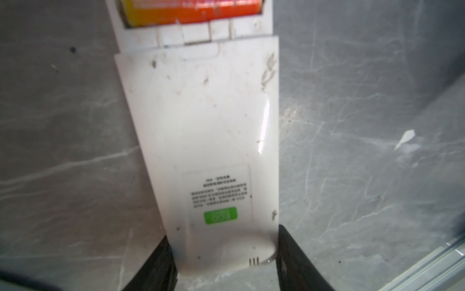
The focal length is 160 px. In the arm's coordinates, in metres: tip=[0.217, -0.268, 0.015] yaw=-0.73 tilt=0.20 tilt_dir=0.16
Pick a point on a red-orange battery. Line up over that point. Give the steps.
Red-orange battery: pixel (144, 12)
Where the gripper would land: (225, 237)
Gap right in the picture ≈ -0.028 m
Gap up in the picture ≈ 0.099 m
Picture right, in the arm's axes = (cos(yaw), sin(yaw)) = (cos(-0.73), sin(-0.73)) = (0.745, -0.667)
Picture up, in the arm's axes = (-sin(yaw), cos(yaw)) = (0.667, 0.745)
Move = gap right * picture right + gap up * picture up = -0.028 * (0.745, -0.667) + 0.099 * (0.667, 0.745) = (0.045, 0.092) m
Target = tip + move = (0.217, -0.268) + (0.045, 0.092) = (0.262, -0.176) m
Length of the move = sqrt(0.045^2 + 0.092^2) = 0.102 m
Lined up before moving (within 0.02 m)? 0.102 >= 0.02, so no
